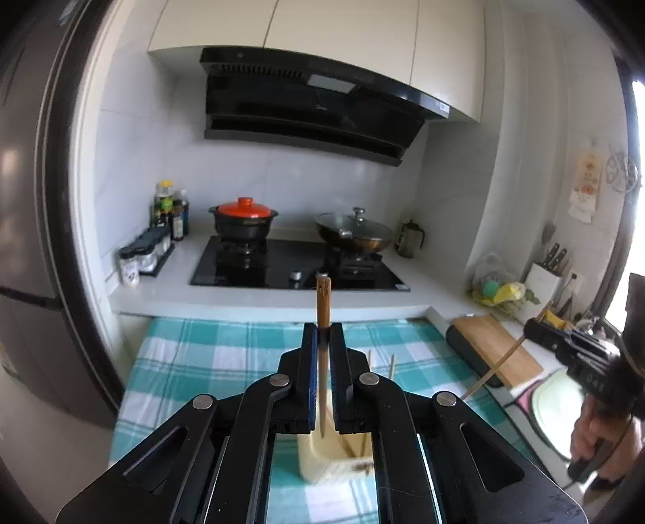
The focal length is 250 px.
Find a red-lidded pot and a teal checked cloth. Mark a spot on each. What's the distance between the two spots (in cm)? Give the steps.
Red-lidded pot: at (245, 221), depth ≈ 77.5 cm
Teal checked cloth: at (184, 359), depth ≈ 48.7 cm
Gap in the image plane ≈ 36.9 cm
Depth gap = 77.5 - 48.7 = 28.8 cm
Straight-line distance = sqrt(gap in the image plane^2 + depth gap^2) = sqrt(36.9^2 + 28.8^2) = 46.8 cm
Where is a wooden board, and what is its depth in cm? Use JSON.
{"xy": [487, 335], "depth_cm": 63.7}
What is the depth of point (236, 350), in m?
0.560
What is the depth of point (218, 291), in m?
0.675
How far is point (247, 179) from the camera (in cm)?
103.5
